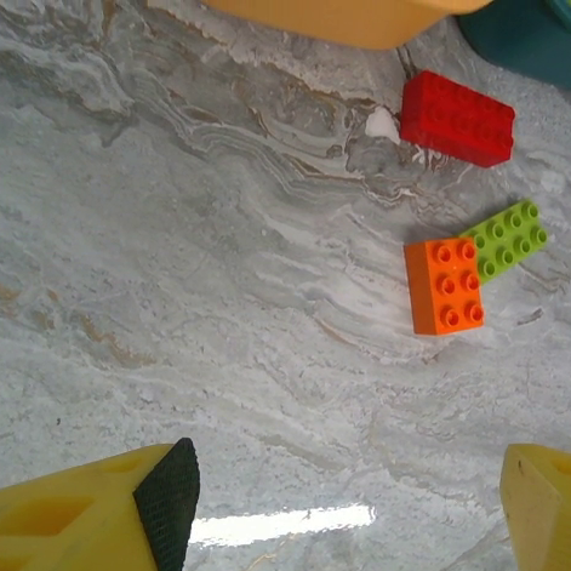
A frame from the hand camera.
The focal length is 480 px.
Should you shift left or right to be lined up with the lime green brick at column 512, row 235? right
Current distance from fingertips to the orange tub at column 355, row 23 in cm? approximately 19.2 centimeters
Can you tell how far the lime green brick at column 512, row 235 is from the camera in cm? approximately 27.6 centimeters
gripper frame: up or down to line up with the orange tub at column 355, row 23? up
